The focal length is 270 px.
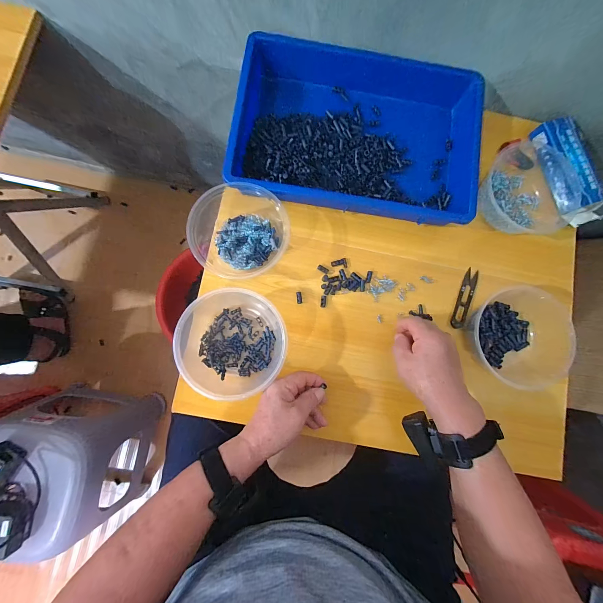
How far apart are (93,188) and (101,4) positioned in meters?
0.739

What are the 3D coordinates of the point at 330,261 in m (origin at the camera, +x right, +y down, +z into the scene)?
(0.045, -0.064, 0.432)

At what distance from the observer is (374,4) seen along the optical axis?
1.218 ft

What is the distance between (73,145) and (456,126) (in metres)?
1.090

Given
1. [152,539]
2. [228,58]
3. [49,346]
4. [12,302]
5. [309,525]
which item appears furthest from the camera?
[12,302]

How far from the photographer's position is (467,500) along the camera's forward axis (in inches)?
11.76

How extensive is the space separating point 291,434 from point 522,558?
0.251 meters

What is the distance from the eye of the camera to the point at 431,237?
46.1cm

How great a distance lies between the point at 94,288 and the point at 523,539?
1173 millimetres

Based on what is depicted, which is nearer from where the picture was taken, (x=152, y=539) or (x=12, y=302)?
(x=152, y=539)

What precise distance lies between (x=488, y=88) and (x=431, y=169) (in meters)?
0.149

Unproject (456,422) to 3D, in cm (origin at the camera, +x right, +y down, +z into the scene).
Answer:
(17.7, 13.8, 31.2)

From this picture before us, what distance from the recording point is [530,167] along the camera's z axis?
1.486 feet

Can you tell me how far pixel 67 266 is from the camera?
35.82 inches

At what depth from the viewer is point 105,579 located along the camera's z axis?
233 millimetres

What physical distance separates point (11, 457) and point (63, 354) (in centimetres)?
40.8

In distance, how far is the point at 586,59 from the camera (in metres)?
0.396

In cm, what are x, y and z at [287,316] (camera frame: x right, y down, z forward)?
(-2.1, 2.3, 42.5)

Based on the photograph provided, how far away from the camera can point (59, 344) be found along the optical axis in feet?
2.816

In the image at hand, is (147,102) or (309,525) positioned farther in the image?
(147,102)

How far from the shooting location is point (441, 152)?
45.9cm

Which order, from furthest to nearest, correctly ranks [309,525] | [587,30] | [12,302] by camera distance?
[12,302] > [587,30] > [309,525]

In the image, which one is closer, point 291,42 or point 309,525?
point 309,525
